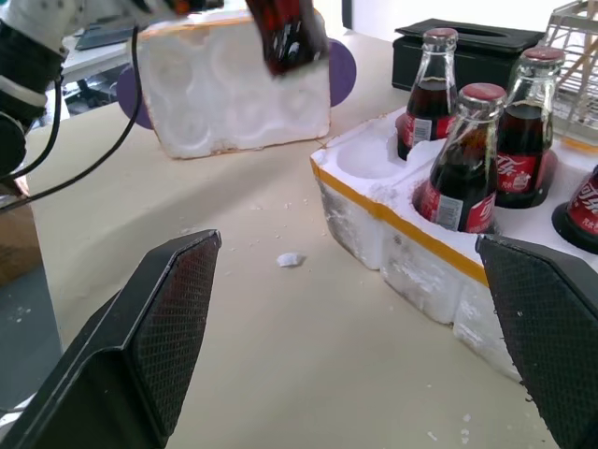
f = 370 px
- Judge whether the surface at (x=423, y=81) lies more than 48 centimeters away from the camera. (Y/N)
= N
- How far is the surface at (x=430, y=306) to the surface at (x=555, y=286) (centimetres)? Number only.
= 23.8
- Which is closer to the camera if you compare the surface at (x=430, y=306) and the surface at (x=356, y=157)?
= surface at (x=430, y=306)
- how far the surface at (x=356, y=157) from the surface at (x=171, y=28)
I need it in centimetres. Number only.
= 28.0
- What depth does the camera see the surface at (x=574, y=279) at (centimetres)? Number only.
= 6.7
- Is the surface at (x=171, y=28) at less than 60 centimeters from the camera? (Y/N)
= Y
- Depth reading at the surface at (x=560, y=152) (centimetres)? Number only.
= 30.8
- Determine the distance from the surface at (x=423, y=81) to the surface at (x=560, y=152). I need it in centimetres. Number only.
= 13.1
